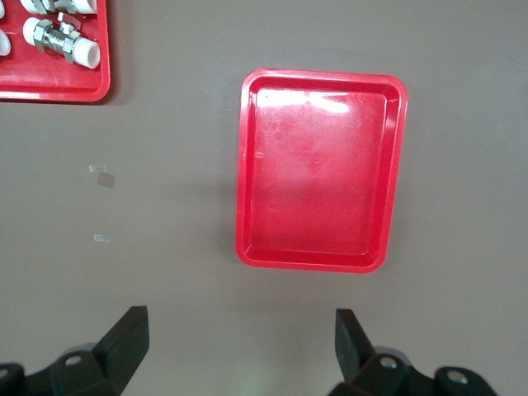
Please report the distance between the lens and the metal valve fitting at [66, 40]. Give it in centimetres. 48.1 cm
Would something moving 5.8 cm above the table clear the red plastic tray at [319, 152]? yes
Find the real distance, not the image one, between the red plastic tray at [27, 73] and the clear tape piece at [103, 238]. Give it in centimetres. 30.9 cm
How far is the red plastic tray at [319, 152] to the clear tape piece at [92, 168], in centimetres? 40.3 cm
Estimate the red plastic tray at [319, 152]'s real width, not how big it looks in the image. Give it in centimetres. 26.1 cm
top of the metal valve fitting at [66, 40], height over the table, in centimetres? 4.9 cm
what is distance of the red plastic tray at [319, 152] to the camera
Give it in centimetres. 54.8 cm
